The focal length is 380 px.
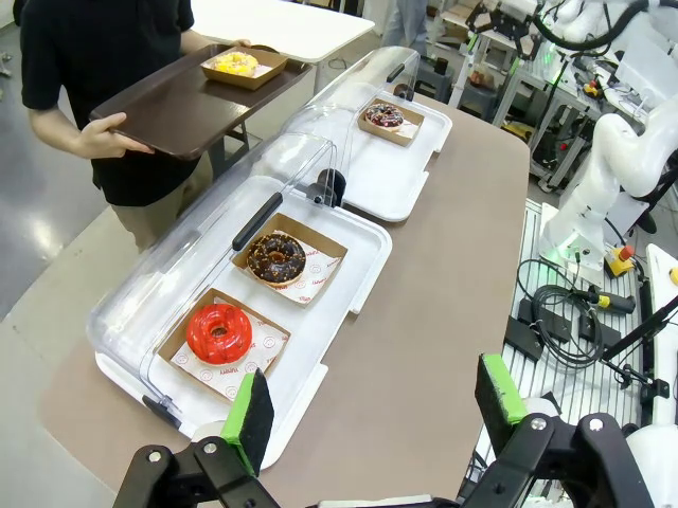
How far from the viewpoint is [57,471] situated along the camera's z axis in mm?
1010

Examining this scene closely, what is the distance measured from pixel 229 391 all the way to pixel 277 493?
6.03 inches

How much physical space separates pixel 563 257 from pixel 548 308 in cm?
18.8

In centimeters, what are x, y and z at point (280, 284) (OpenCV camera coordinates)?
(-8.9, 3.8, 58.1)

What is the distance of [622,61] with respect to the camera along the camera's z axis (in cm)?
163.8

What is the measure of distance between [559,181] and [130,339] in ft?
9.004

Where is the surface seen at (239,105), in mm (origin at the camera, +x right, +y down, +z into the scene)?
(-160, -251, 575)

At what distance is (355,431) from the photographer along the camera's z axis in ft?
1.611

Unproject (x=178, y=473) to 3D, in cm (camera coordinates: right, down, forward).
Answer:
(-4.8, 6.4, 9.6)

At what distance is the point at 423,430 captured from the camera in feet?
1.650

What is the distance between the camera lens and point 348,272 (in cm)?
63.1

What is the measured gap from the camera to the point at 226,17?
130.5 cm

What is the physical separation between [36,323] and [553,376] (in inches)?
75.63

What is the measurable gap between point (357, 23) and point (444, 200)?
1.082m

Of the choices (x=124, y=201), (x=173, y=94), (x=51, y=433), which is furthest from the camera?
(x=124, y=201)

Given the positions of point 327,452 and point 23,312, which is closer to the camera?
point 327,452

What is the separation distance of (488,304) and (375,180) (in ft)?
1.107

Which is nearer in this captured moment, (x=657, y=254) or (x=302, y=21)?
(x=657, y=254)

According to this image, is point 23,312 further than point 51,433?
Yes

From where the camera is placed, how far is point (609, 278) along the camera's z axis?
36.63 inches

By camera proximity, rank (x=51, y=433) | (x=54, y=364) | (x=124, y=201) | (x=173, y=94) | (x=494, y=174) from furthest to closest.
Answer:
(x=54, y=364) → (x=494, y=174) → (x=124, y=201) → (x=173, y=94) → (x=51, y=433)

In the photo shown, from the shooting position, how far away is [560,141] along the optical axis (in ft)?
7.763

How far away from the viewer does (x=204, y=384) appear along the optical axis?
1.572 ft
